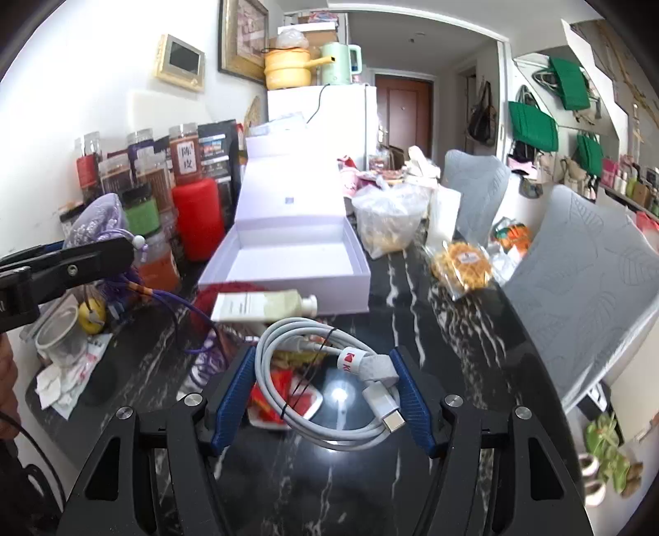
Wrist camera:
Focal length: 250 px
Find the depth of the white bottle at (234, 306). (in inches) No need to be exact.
9 in.
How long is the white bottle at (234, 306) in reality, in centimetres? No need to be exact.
10 cm.
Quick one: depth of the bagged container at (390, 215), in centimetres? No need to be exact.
42 cm.
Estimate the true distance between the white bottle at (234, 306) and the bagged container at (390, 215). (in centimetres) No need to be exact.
30 cm.
